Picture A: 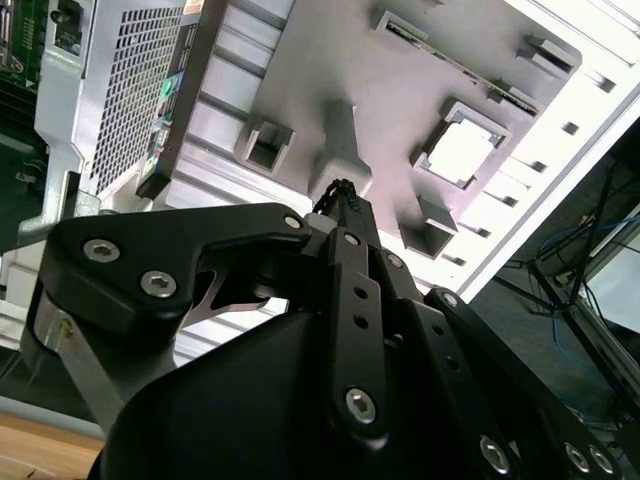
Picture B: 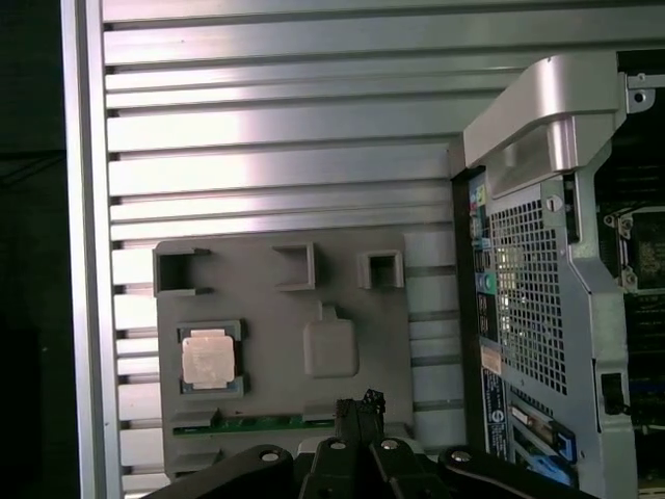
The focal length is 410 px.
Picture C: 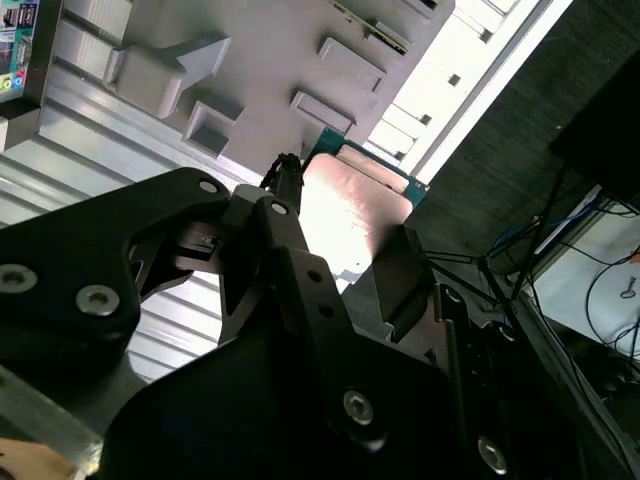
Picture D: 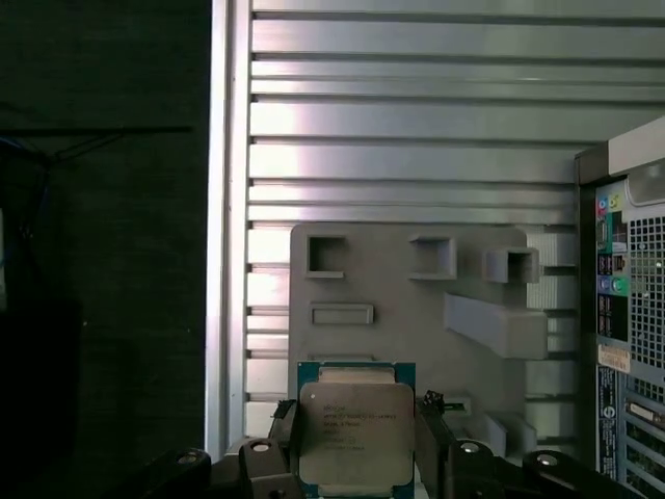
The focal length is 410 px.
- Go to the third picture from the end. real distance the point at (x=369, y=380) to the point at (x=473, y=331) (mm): 98
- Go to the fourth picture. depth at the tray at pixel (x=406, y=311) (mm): 375
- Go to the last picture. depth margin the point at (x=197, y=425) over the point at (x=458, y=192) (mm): 819
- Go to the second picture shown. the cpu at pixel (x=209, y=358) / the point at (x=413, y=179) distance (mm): 235
